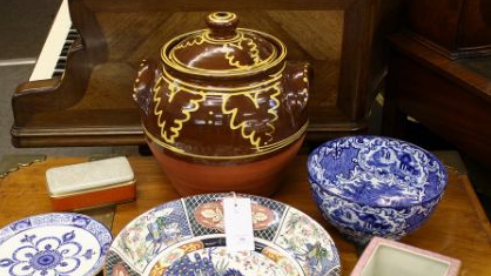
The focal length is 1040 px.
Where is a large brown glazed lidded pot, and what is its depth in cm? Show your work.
Pixel: (223, 108)
Edge pixels: (207, 17), (242, 190)
Size in the image = sqrt((242 - 207)**2 + (190 - 17)**2) = 177 px
True size ~ 32.0 cm
Distance from the camera = focal length * true size / size in the image = 1040 * 32.0 / 177 = 188.0 cm
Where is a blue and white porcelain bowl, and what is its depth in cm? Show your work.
Pixel: (375, 186)
Edge pixels: (309, 179), (443, 192)
Size in the image = sqrt((443 - 309)**2 + (192 - 179)**2) = 135 px
True size ~ 25.5 cm
Distance from the camera = focal length * true size / size in the image = 1040 * 25.5 / 135 = 196.4 cm
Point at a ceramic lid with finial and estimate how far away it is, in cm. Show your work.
Pixel: (223, 49)
Edge pixels: (161, 52), (286, 49)
Size in the image = sqrt((286 - 161)**2 + (52 - 49)**2) = 125 px
True size ~ 22.5 cm
Distance from the camera = focal length * true size / size in the image = 1040 * 22.5 / 125 = 187.2 cm
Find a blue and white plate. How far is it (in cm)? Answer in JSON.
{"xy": [41, 255], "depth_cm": 187.3}
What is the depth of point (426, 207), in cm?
177.5
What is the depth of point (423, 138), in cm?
272.9
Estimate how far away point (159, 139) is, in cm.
190.3
